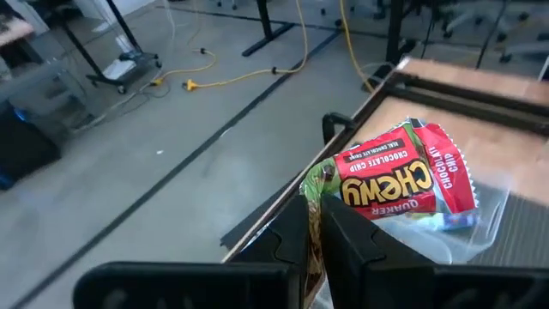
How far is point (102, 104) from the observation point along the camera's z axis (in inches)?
106.47

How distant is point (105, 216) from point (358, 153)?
1.987 meters

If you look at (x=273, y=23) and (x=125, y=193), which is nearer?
(x=125, y=193)

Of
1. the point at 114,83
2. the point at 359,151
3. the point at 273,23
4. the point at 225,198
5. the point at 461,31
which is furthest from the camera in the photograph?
the point at 273,23

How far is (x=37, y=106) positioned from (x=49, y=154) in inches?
20.56

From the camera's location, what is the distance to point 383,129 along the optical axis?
1.971 ft

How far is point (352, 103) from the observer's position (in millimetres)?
2042

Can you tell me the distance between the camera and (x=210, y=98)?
2454 millimetres

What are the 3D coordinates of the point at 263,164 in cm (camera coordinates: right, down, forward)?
(-8.7, 4.5, 179.3)

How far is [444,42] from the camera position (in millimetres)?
2302

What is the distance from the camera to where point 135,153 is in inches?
83.41

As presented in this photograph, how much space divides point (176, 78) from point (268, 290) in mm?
3081

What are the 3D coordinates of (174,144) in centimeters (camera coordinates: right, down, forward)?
(-78.0, -9.7, 210.6)

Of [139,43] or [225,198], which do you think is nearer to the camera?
[225,198]

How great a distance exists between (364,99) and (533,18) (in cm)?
160.4

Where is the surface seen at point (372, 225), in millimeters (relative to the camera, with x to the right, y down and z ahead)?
(26, 18, 75)

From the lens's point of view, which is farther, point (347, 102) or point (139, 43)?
point (139, 43)

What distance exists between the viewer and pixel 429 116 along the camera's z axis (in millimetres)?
604

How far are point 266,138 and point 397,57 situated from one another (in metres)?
1.259

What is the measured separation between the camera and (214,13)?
3925mm

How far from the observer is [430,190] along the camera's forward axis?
0.112m

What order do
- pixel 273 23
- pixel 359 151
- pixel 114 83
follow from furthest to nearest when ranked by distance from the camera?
1. pixel 273 23
2. pixel 114 83
3. pixel 359 151

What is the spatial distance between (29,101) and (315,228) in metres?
3.156
